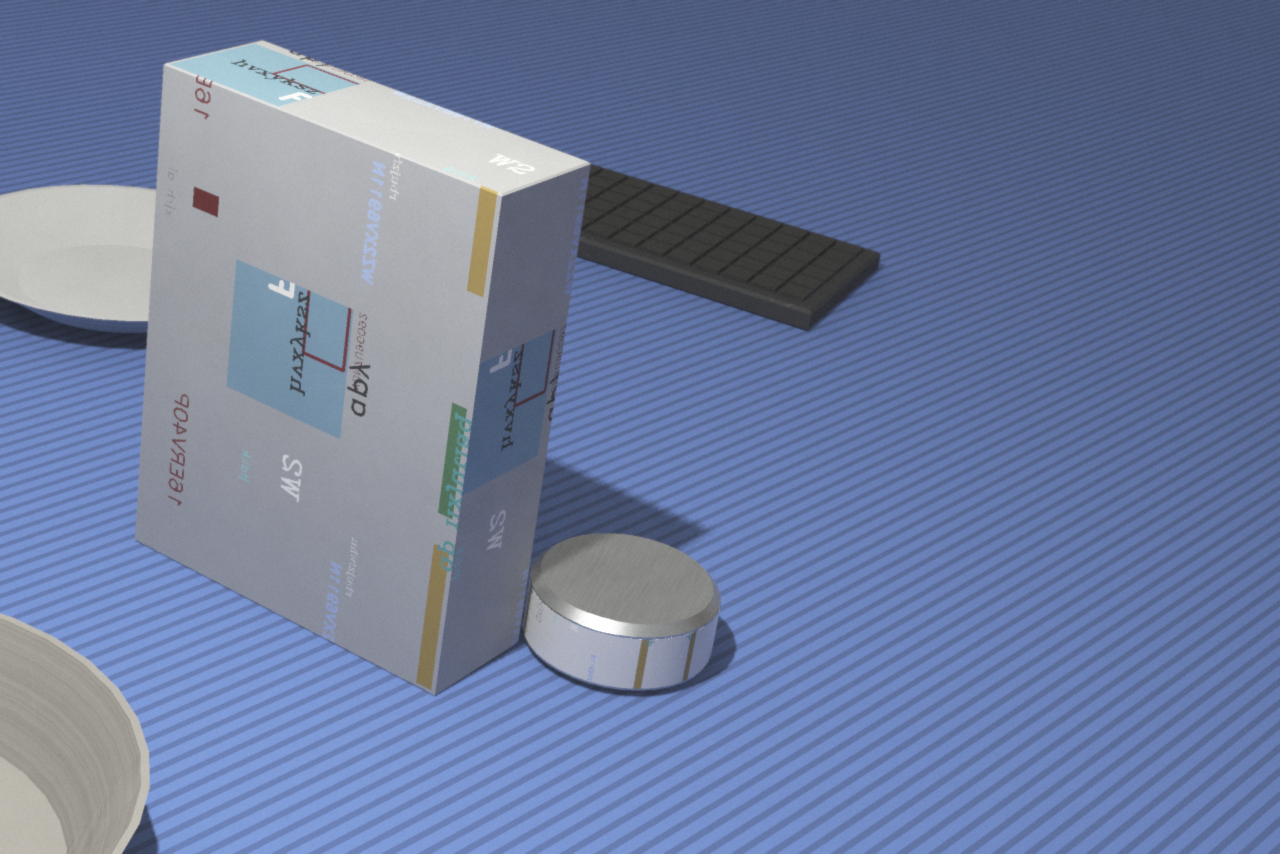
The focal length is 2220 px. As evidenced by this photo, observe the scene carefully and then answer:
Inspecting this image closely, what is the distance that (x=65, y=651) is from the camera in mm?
840

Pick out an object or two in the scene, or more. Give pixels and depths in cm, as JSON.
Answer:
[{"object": "box", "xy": [353, 354], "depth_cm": 89.8}]

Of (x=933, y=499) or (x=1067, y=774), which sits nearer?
(x=1067, y=774)

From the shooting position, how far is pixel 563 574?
96.9 centimetres

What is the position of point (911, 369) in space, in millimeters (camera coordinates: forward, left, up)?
(1316, -161, 34)

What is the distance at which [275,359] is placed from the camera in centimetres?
92.3

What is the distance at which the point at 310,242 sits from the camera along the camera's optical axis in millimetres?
893

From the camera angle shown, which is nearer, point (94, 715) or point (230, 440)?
point (94, 715)

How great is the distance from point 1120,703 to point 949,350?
38.1 centimetres

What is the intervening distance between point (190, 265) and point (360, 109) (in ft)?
0.346

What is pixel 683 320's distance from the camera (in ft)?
4.360

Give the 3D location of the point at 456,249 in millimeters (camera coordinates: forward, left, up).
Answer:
(852, 71, 68)

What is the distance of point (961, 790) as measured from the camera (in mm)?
930

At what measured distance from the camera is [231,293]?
3.036ft

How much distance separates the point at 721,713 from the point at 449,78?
0.835 metres

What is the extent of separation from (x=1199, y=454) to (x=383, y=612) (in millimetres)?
549

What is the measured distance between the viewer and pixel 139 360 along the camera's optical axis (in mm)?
1170
